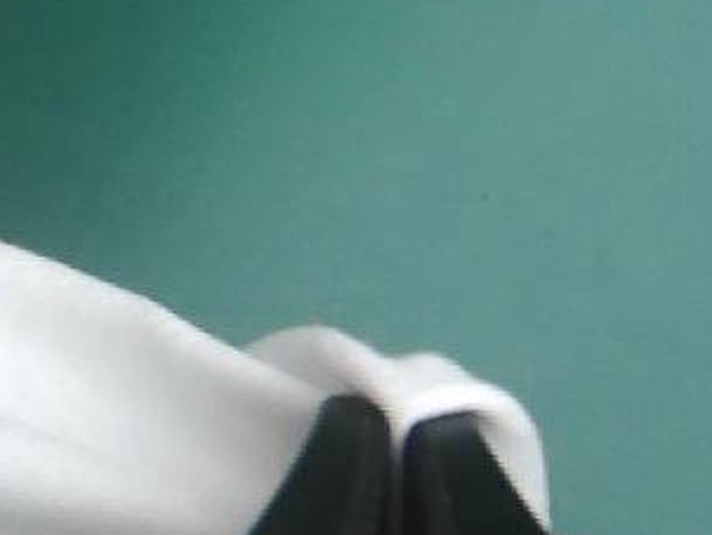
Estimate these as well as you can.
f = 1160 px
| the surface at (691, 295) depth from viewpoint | 25.9 centimetres. |
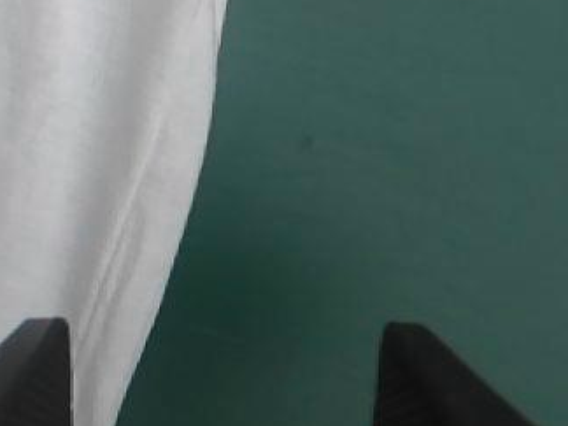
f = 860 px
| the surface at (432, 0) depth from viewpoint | 22.6 centimetres. |
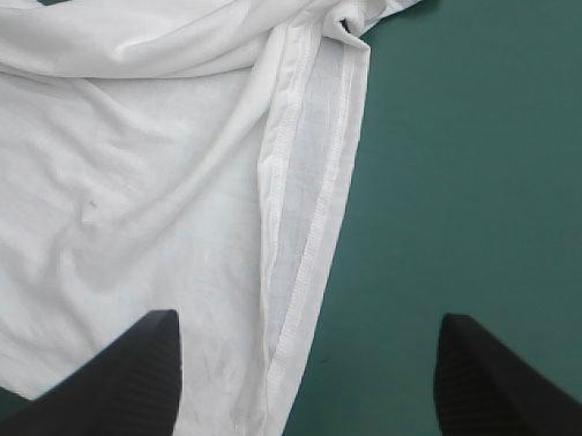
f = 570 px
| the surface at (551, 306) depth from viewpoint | 34.6 centimetres. |
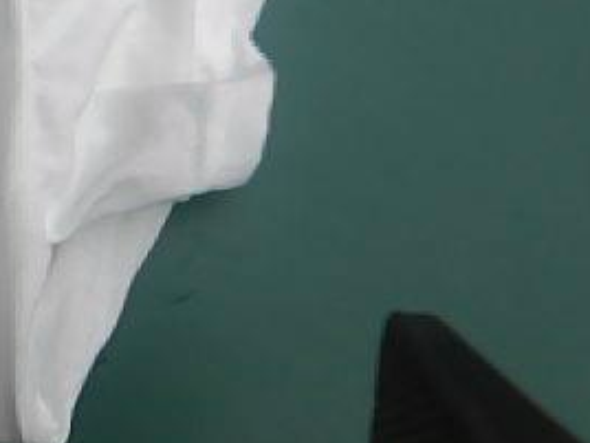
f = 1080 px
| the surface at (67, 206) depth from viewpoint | 31.3 centimetres. |
